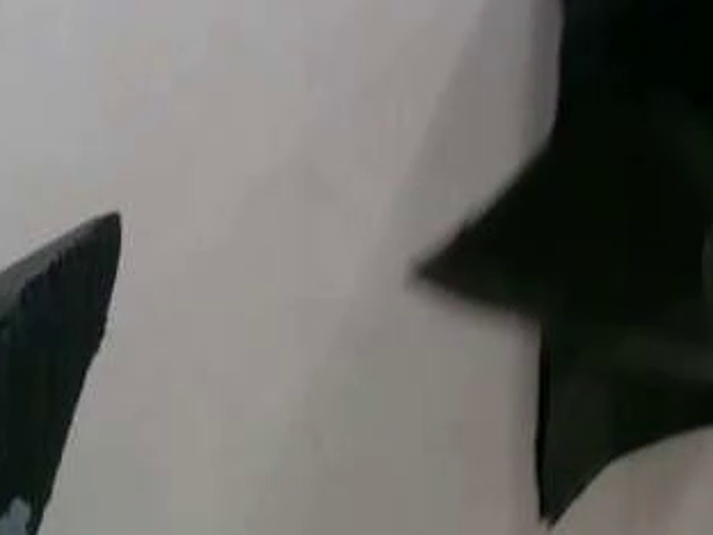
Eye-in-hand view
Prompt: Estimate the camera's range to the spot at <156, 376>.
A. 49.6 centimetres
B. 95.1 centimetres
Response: A

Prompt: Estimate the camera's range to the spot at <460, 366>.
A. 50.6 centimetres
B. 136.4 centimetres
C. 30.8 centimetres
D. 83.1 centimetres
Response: A

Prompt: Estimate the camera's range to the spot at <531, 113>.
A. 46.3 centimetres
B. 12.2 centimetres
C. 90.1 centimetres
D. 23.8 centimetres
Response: A

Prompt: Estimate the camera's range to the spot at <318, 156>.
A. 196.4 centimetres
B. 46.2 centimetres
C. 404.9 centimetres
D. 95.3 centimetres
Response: B

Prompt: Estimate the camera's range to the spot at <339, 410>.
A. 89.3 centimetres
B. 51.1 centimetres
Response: B

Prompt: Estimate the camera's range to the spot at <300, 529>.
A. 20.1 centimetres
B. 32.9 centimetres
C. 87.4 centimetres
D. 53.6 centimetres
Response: D

